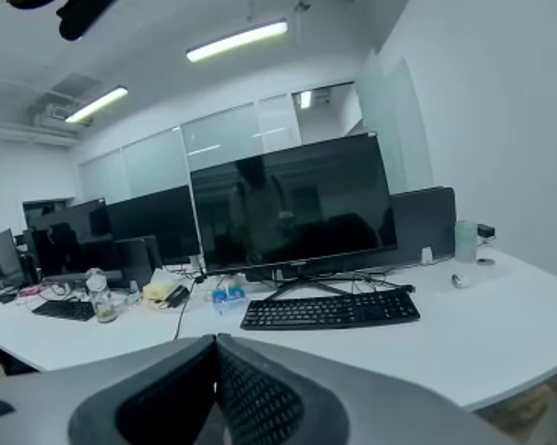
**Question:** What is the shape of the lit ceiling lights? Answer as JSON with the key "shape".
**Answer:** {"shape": "long thin bar"}

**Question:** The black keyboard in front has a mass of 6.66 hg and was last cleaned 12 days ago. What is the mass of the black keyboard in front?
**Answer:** The mass of the black keyboard in front is 6.66 hg.

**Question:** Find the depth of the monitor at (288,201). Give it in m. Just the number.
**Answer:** 0.71

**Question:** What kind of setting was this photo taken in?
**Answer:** It was taken in an indoor office with white desks.

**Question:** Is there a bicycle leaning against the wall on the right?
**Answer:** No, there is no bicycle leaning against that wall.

